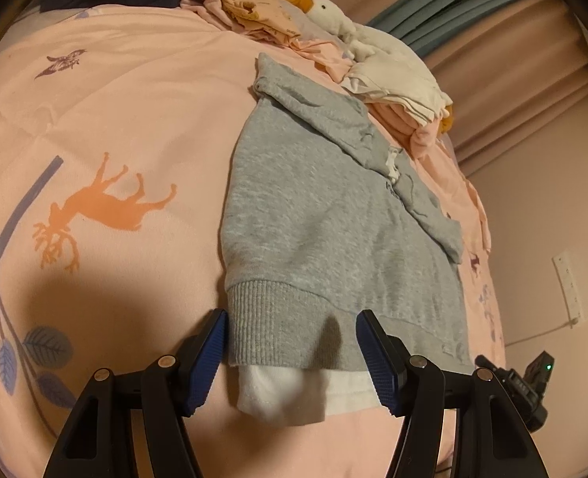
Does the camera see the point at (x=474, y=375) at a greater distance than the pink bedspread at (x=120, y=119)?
No
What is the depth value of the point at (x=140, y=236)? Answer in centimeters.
10.2 centimeters
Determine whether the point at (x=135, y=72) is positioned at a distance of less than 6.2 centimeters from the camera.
No
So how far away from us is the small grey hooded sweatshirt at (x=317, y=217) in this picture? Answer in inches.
7.0 inches
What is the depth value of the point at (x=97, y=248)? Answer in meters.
0.085 meters
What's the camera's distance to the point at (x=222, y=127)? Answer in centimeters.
17.5 centimeters
